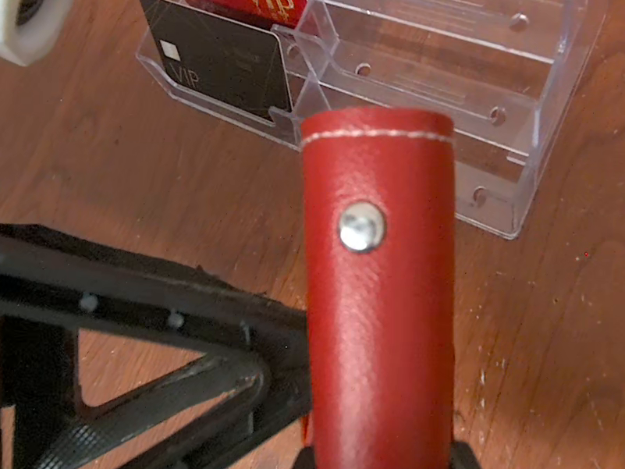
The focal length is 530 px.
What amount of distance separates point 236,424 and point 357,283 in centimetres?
5.2

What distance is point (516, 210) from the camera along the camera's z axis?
20.1cm

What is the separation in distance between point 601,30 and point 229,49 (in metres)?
0.162

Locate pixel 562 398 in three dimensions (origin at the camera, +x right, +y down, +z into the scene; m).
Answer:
(0.090, 0.054, 0.185)

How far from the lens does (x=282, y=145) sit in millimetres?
257

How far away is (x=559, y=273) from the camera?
19.3 centimetres

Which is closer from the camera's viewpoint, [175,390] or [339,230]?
[339,230]

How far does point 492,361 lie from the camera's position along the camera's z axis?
197mm

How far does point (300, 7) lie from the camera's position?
0.215 m

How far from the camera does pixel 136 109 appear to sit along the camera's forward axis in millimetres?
303

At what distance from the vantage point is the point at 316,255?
0.254 feet

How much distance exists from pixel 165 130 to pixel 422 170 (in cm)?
24.1

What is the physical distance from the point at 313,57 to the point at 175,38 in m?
0.077

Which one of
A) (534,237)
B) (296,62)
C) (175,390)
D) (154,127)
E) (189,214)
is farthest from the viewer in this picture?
(154,127)

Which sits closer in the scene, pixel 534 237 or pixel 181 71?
pixel 534 237

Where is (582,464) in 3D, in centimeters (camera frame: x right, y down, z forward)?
(9.3, 7.3, 17.8)

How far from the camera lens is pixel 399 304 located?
2.86 inches

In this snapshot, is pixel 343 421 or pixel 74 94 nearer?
pixel 343 421

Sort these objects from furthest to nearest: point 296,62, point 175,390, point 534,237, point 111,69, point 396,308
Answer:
point 111,69
point 296,62
point 534,237
point 175,390
point 396,308

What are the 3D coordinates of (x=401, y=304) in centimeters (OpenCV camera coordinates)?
(1.3, 0.9, 7.3)

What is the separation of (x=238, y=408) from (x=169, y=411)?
0.058m

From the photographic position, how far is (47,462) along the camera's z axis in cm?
15.8
